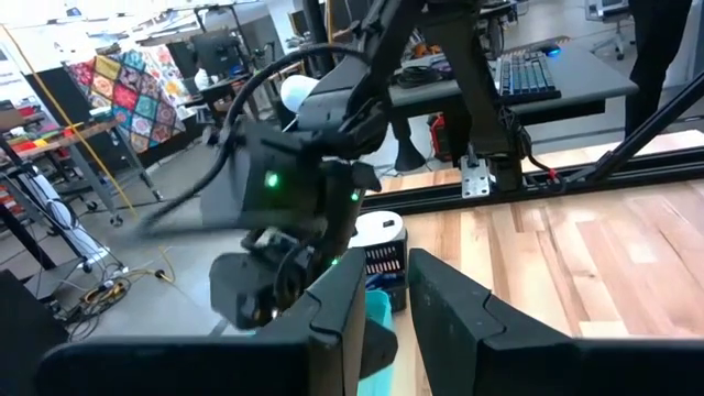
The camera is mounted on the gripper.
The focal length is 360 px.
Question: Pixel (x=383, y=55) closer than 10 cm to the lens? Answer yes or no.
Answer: no

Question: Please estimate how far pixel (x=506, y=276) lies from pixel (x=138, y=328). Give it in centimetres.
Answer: It comes to 232.4 cm.

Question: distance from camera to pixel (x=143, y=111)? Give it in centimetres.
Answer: It's 525.2 cm away.

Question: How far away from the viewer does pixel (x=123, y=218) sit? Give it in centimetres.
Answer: Its depth is about 380.9 cm.

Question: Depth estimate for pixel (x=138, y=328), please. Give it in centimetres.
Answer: Maybe 212.8 cm.

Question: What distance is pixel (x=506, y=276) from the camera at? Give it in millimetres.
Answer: I'd estimate 500 mm.

